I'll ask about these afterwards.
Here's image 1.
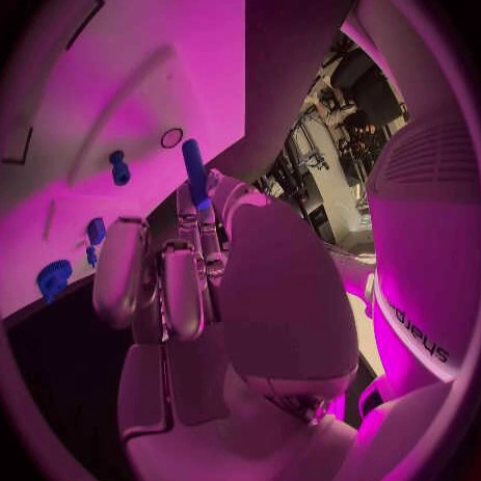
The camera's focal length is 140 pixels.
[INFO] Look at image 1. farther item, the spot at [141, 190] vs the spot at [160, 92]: The spot at [141, 190].
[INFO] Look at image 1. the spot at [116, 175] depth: 7.2cm.
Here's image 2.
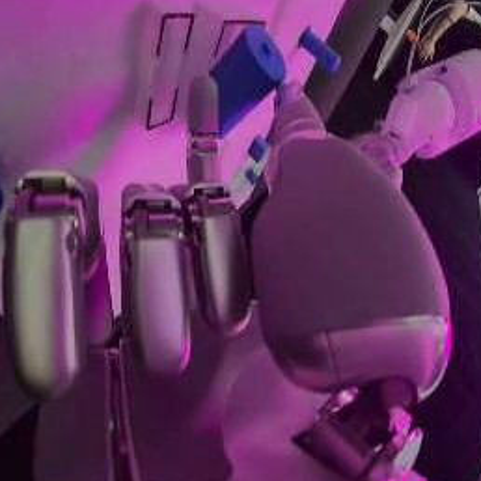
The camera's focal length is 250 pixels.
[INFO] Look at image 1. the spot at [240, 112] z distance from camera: 14.1cm.
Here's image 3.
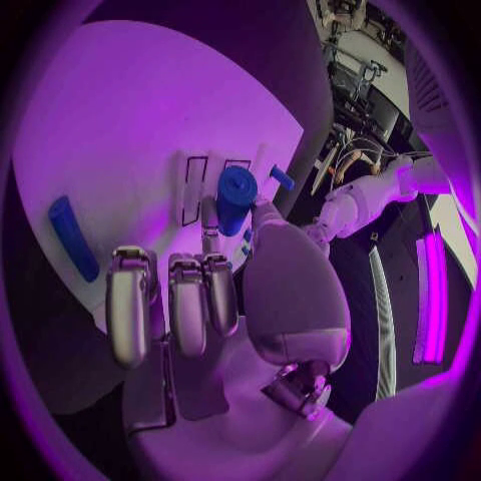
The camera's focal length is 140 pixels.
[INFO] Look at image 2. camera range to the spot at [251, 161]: 33.1cm.
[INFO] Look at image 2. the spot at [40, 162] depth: 9.6cm.
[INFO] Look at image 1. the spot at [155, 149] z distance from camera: 10.3cm.
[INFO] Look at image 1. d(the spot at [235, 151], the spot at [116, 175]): 20.1cm.
